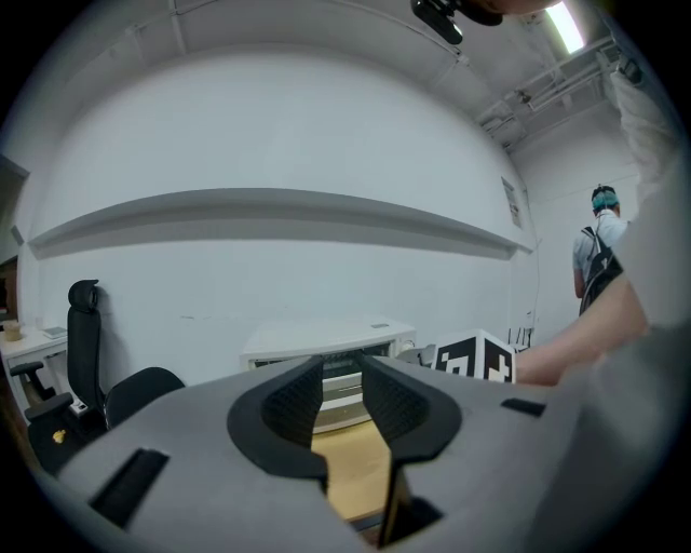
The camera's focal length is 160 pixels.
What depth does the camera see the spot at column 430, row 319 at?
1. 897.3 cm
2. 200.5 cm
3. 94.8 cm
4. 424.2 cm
3.

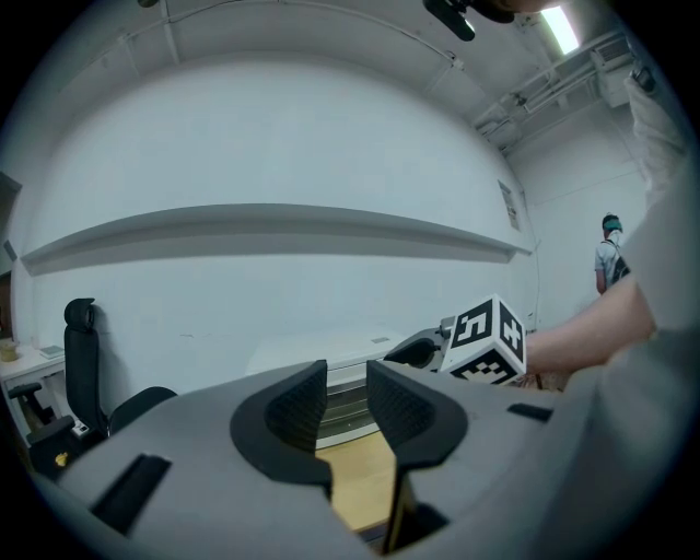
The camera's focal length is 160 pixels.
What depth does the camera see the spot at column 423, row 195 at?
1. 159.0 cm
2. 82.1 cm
2.

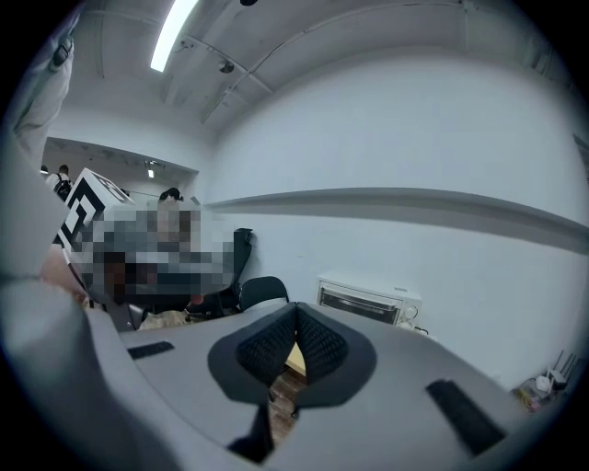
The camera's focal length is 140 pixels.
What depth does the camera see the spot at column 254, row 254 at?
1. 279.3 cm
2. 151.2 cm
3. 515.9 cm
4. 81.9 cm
2.

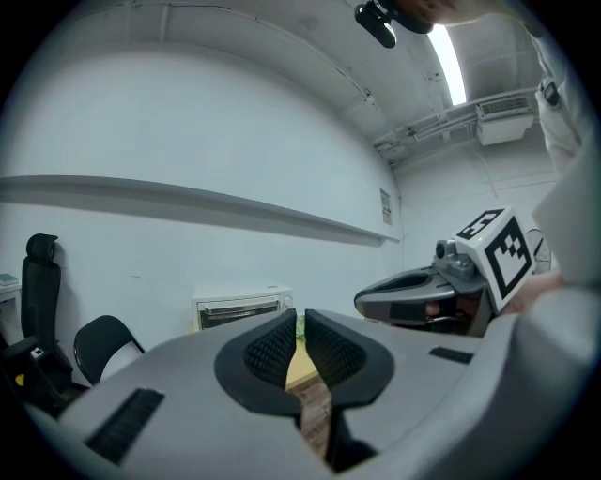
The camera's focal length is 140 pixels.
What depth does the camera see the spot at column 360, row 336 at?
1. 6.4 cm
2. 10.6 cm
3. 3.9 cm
1.

